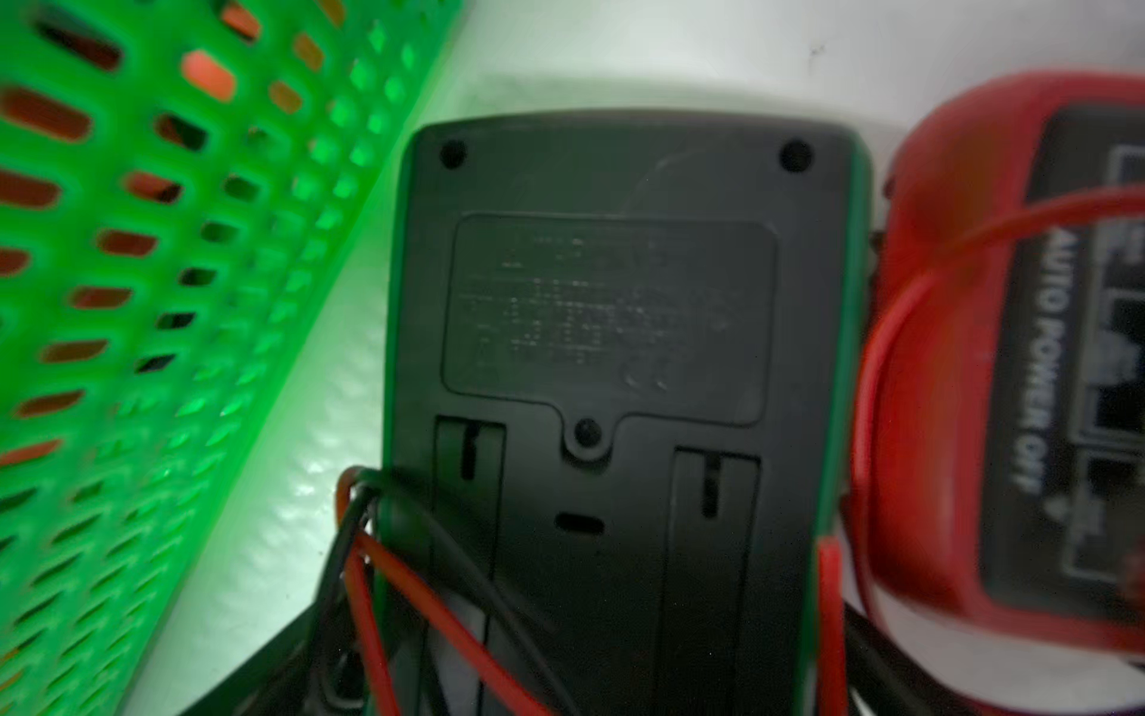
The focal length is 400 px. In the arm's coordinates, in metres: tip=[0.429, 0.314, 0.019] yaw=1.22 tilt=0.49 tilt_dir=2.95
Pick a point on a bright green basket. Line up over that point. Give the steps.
Bright green basket: at (200, 125)
Spot straight below the gripper: (577, 583)
Error right in the picture: about -0.058 m
Error up in the picture: about 0.084 m
Picture right, in the arm's axes = (cos(yaw), sin(yaw)) = (cos(1.22), sin(1.22)) = (0.344, 0.939)
Picture up, in the arm's axes = (-sin(yaw), cos(yaw)) = (-0.939, 0.344)
Move = error right * picture right + error up * picture up = -0.058 * (0.344, 0.939) + 0.084 * (-0.939, 0.344) = (-0.099, -0.026) m
Goal = tip + move = (0.429, 0.314) + (-0.099, -0.026) = (0.330, 0.288) m
Distance to move = sqrt((-0.099)^2 + (-0.026)^2) = 0.102 m
Already lined up (within 0.02 m)? 0.102 >= 0.02, so no
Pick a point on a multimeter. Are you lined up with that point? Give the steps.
Multimeter: at (1008, 525)
Spot straight below the gripper: (577, 583)
Error right in the picture: about 0.067 m
Error up in the picture: about 0.027 m
Picture right, in the arm's axes = (cos(yaw), sin(yaw)) = (cos(1.22), sin(1.22)) = (0.344, 0.939)
Picture up, in the arm's axes = (-sin(yaw), cos(yaw)) = (-0.939, 0.344)
Move = error right * picture right + error up * picture up = 0.067 * (0.344, 0.939) + 0.027 * (-0.939, 0.344) = (-0.002, 0.072) m
Goal = tip + move = (0.429, 0.314) + (-0.002, 0.072) = (0.427, 0.386) m
Distance to move = sqrt((-0.002)^2 + 0.072^2) = 0.072 m
Lined up (within 0.02 m)? 0.072 >= 0.02, so no
